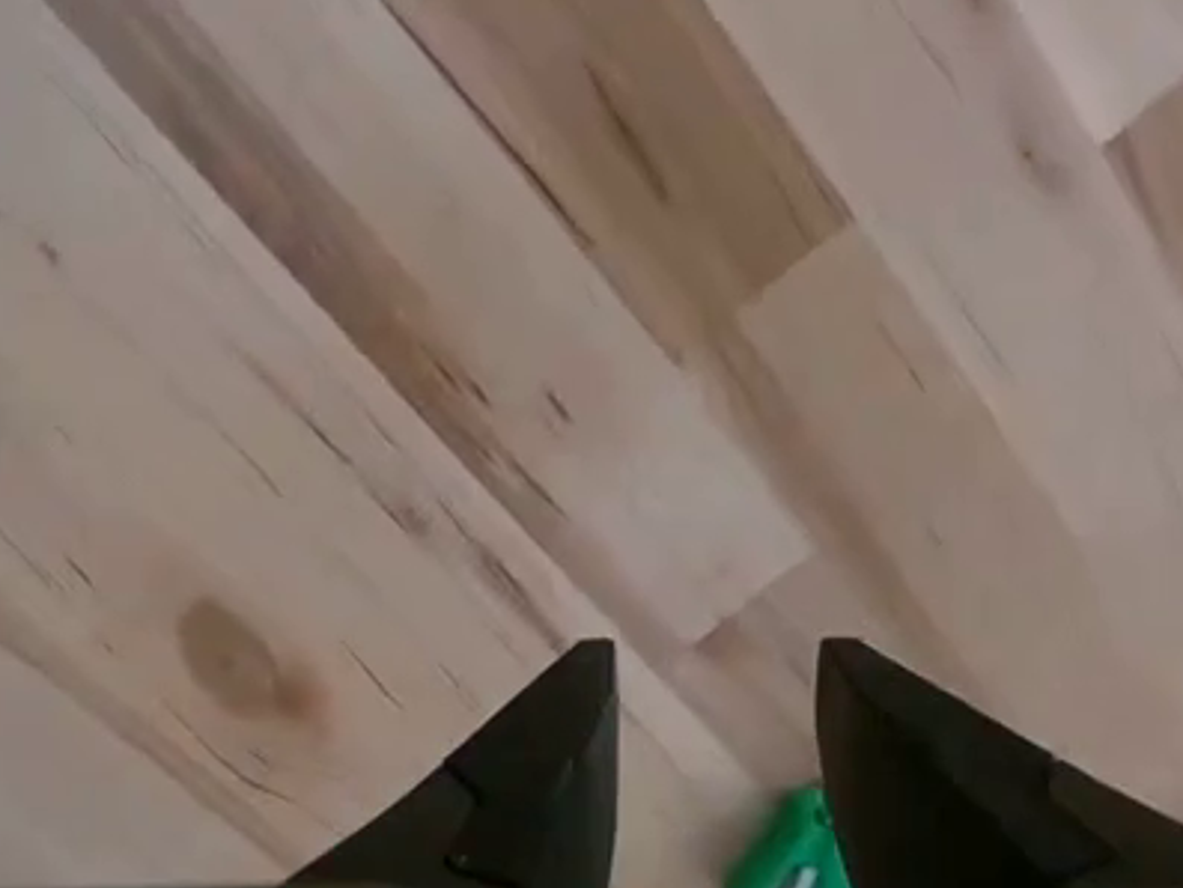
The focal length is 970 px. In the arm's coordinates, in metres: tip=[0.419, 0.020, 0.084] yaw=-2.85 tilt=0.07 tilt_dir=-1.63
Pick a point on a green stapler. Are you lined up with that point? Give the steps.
Green stapler: at (791, 874)
Where the gripper would land: (673, 478)
Offset right in the image ≈ 0.027 m
Offset up in the image ≈ -0.086 m
Image right, in the arm's axes = (cos(yaw), sin(yaw)) = (cos(-2.85), sin(-2.85)) = (-0.958, -0.287)
Image up, in the arm's axes = (-sin(yaw), cos(yaw)) = (0.287, -0.958)
Move = offset right * image right + offset up * image up = 0.027 * (-0.958, -0.287) + (-0.086) * (0.287, -0.958) = (-0.051, 0.075) m
Goal = tip + move = (0.419, 0.020) + (-0.051, 0.075) = (0.368, 0.095) m
Distance to move = sqrt((-0.051)^2 + 0.075^2) = 0.091 m
Lined up (within 0.02 m)? 0.091 >= 0.02, so no
